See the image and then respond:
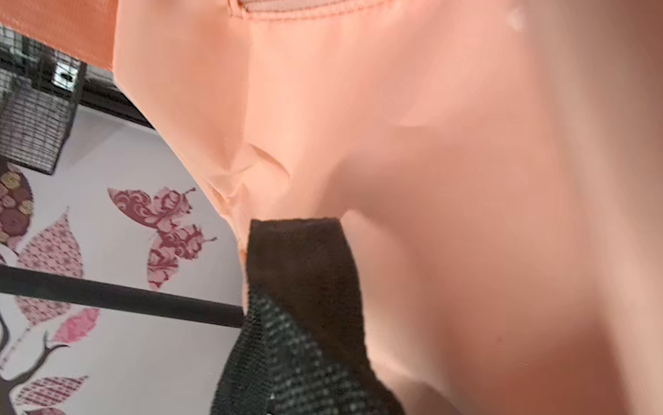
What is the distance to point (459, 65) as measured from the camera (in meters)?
0.121

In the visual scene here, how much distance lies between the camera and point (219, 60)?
206mm

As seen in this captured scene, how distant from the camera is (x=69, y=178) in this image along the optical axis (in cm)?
74.1

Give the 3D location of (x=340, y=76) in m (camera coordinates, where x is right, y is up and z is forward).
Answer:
(0.003, 0.040, 0.165)

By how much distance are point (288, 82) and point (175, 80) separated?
4.9 centimetres

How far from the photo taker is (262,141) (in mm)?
207

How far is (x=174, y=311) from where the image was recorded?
44.6 cm

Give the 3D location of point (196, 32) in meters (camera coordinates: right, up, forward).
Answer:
(-0.055, 0.065, 0.201)

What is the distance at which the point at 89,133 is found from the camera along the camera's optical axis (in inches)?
30.60

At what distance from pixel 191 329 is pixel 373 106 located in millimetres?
703

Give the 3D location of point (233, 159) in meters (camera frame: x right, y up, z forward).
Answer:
(-0.044, 0.019, 0.215)

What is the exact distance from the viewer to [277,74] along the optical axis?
196 millimetres

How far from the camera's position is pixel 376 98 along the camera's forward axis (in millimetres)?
148

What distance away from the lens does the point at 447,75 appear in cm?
12.4
